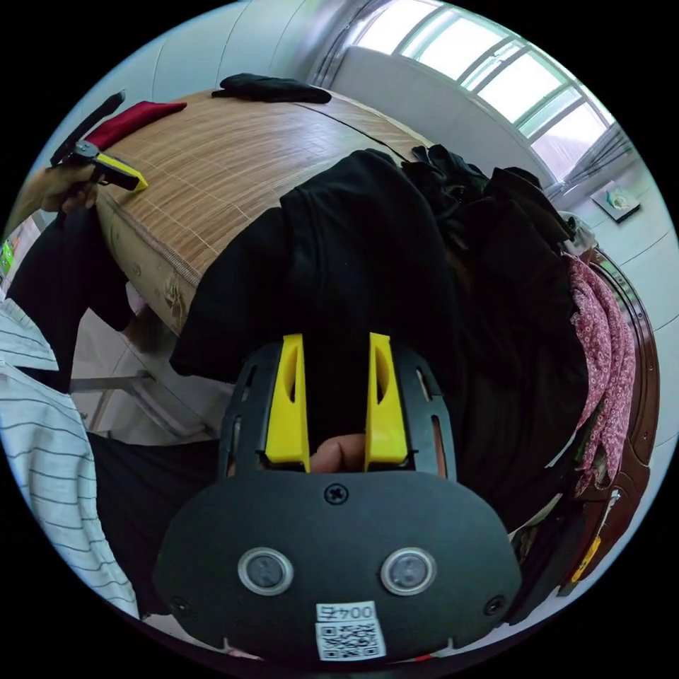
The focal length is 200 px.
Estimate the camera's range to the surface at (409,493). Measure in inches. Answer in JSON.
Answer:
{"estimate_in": 1.7}
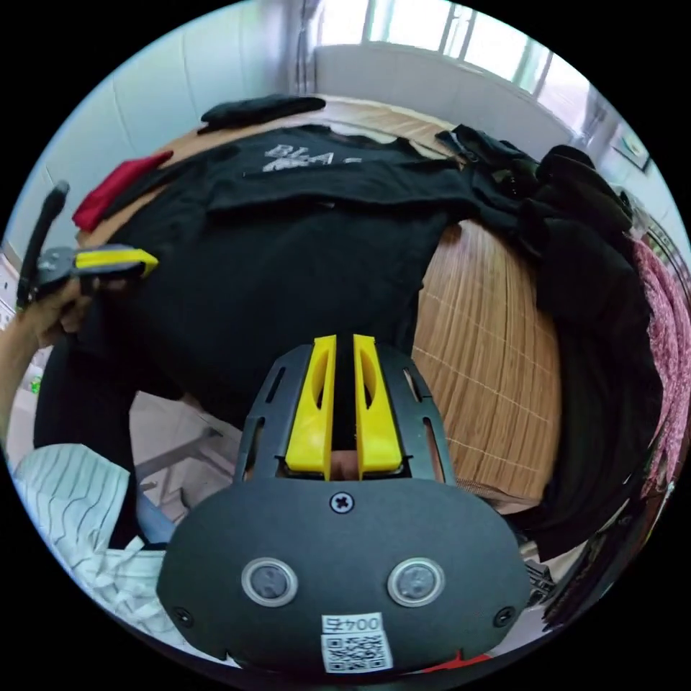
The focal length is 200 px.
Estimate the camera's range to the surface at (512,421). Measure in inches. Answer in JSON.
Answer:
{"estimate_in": 7.9}
